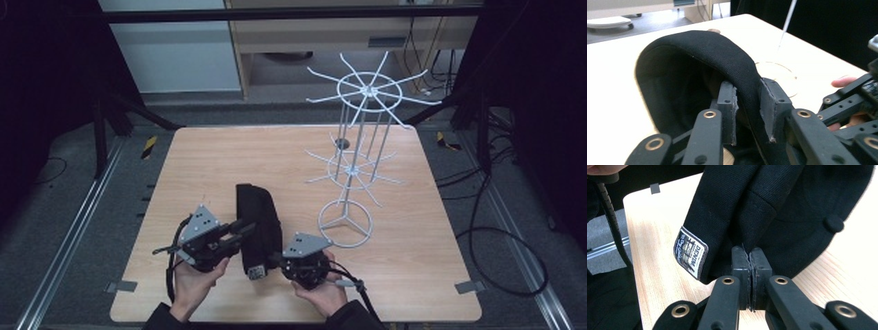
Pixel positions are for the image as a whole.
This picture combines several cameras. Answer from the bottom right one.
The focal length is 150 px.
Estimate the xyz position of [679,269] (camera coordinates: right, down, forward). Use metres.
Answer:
(-0.073, 0.030, 0.207)

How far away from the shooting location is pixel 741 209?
0.294ft

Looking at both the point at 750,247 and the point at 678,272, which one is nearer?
the point at 750,247

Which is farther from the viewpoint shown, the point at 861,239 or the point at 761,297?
the point at 861,239

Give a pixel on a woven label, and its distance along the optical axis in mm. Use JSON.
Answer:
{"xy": [691, 253], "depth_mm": 101}

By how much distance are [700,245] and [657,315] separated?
12.3 centimetres

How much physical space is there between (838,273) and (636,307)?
0.962ft

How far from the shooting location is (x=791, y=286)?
6.7 cm

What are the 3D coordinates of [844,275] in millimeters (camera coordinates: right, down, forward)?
(141, 35, 185)

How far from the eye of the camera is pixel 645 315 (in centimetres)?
16.7

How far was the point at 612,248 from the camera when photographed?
3.676 ft

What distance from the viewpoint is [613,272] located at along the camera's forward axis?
28.6cm

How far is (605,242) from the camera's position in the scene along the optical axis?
3.813 feet

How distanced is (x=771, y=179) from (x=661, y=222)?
0.251 metres

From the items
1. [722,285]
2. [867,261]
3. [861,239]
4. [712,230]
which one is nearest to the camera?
[722,285]

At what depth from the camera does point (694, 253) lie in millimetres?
99

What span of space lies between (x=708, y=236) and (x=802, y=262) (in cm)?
7.7

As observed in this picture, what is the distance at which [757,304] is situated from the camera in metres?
0.082

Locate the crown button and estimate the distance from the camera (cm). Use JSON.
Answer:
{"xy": [833, 223], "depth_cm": 12.7}
